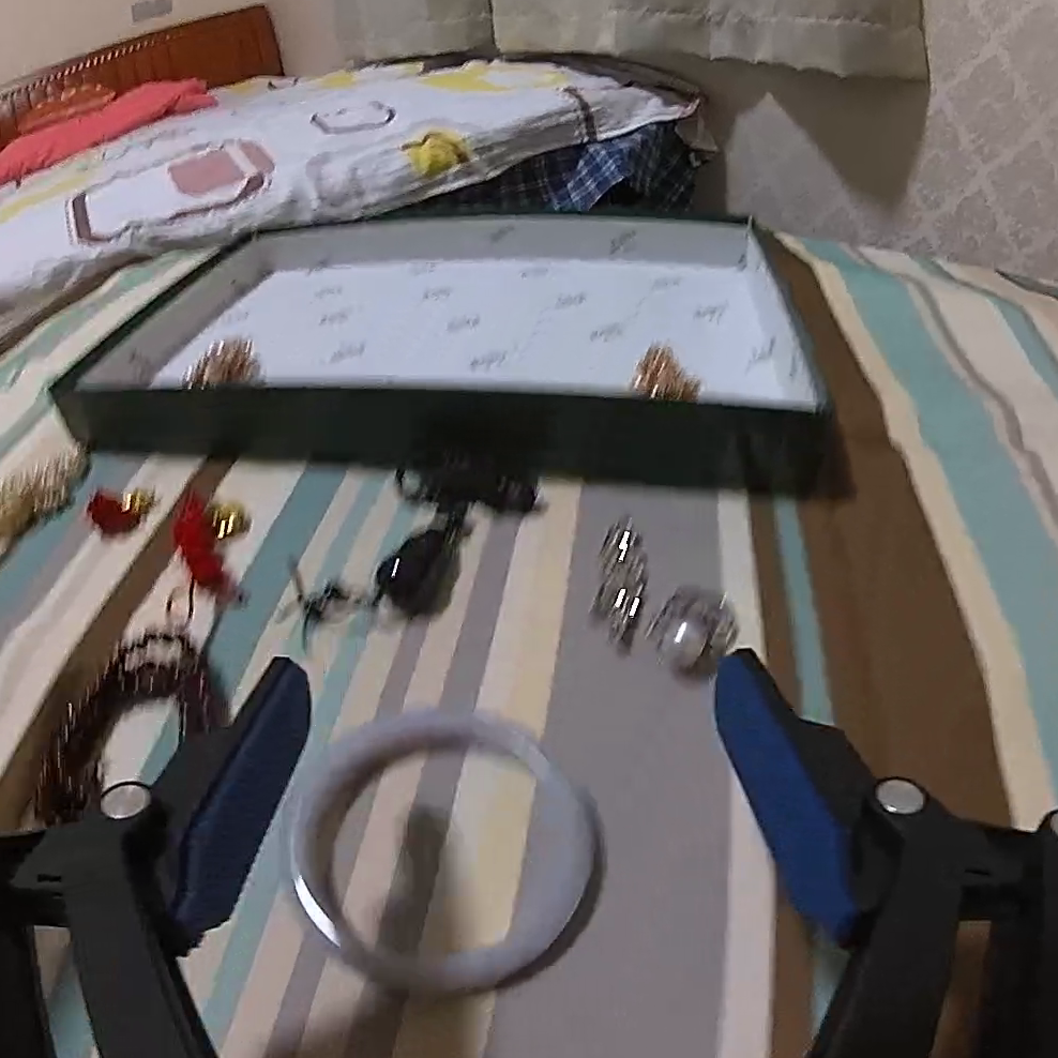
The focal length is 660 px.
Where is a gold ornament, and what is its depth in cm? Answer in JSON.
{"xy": [656, 366], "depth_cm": 26.3}
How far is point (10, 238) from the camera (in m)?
0.586
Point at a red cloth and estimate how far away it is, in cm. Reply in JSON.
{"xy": [139, 106], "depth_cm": 164.2}
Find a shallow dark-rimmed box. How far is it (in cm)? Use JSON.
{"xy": [489, 337], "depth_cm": 31.5}
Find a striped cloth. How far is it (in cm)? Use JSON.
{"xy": [1038, 541], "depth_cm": 18.4}
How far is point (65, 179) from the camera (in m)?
0.871
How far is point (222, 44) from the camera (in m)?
2.022
